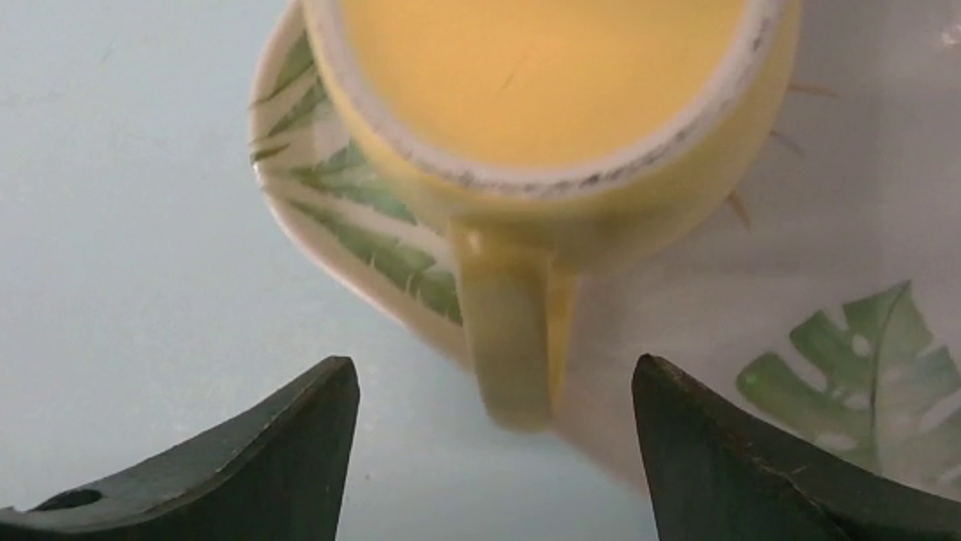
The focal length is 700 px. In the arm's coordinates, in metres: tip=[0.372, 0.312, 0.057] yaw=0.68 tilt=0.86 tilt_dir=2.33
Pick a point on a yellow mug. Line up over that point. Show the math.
Yellow mug: at (523, 227)
Where the gripper would land: (493, 371)
Gap right in the image ≈ 0.010 m
Gap up in the image ≈ 0.027 m
Image right, in the arm's axes = (cos(yaw), sin(yaw)) = (cos(0.68), sin(0.68)) = (0.778, 0.629)
Image up, in the arm's axes = (-sin(yaw), cos(yaw)) = (-0.629, 0.778)
Move = gap right × image right + gap up × image up = 0.010 × (0.778, 0.629) + 0.027 × (-0.629, 0.778) = (-0.009, 0.027) m
New position = tip + move = (0.372, 0.312) + (-0.009, 0.027) = (0.363, 0.339) m
Length of the move = √((-0.009)² + 0.027²) = 0.028 m
Lined up before moving (within 0.02 m)? 0.028 ≥ 0.02, so no
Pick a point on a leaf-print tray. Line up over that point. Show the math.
Leaf-print tray: at (864, 298)
Where the gripper would land: (493, 371)
Gap right in the image ≈ 0.090 m
Gap up in the image ≈ 0.014 m
Image right, in the arm's axes = (cos(yaw), sin(yaw)) = (cos(0.68), sin(0.68)) = (0.778, 0.629)
Image up, in the arm's axes = (-sin(yaw), cos(yaw)) = (-0.629, 0.778)
Move = gap right × image right + gap up × image up = 0.090 × (0.778, 0.629) + 0.014 × (-0.629, 0.778) = (0.061, 0.068) m
New position = tip + move = (0.372, 0.312) + (0.061, 0.068) = (0.433, 0.380) m
Length of the move = √(0.061² + 0.068²) = 0.091 m
Lined up before moving (within 0.02 m)? 0.091 ≥ 0.02, so no
